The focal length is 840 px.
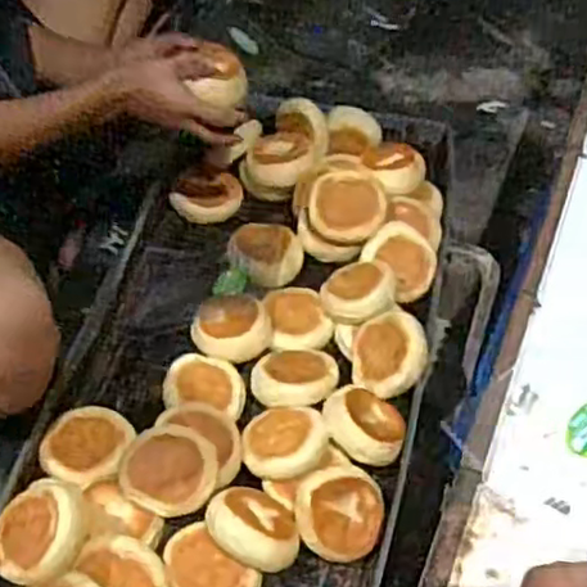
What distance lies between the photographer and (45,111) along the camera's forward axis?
964mm

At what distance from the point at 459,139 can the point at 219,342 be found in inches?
33.98

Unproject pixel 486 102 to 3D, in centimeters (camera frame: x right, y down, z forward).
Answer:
(36.1, -35.6, 163.8)

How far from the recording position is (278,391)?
0.912 m

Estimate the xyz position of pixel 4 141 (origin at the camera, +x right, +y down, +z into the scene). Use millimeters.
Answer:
(-323, -168, 942)

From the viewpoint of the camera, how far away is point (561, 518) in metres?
0.697

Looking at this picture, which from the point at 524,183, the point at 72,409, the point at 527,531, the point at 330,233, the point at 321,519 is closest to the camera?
the point at 527,531

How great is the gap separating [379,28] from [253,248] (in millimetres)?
836

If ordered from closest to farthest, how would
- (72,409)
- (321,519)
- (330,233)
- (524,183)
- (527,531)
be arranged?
(527,531) < (321,519) < (72,409) < (330,233) < (524,183)

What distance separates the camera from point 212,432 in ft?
2.847

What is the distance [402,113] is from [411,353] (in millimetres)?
889

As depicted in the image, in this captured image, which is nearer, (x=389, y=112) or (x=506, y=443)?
(x=506, y=443)

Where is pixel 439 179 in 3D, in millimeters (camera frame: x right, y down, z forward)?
(280, -216, 1650)

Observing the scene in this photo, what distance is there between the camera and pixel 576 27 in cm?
162.4

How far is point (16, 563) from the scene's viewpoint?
740 mm

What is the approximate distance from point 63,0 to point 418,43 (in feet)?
2.650

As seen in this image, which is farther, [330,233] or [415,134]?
[415,134]

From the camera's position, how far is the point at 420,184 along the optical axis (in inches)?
43.93

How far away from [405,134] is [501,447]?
101.8 cm

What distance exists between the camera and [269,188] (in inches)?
46.61

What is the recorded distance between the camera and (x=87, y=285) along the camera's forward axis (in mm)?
988

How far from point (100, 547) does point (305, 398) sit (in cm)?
27.3
